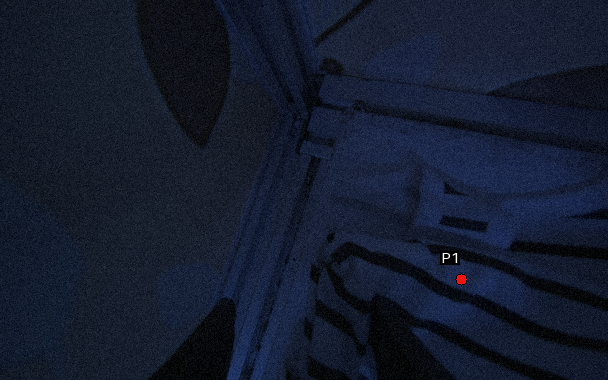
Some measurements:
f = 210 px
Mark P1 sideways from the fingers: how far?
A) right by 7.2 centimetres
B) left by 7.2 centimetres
A) right by 7.2 centimetres
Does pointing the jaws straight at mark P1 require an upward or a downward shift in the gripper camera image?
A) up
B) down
A) up
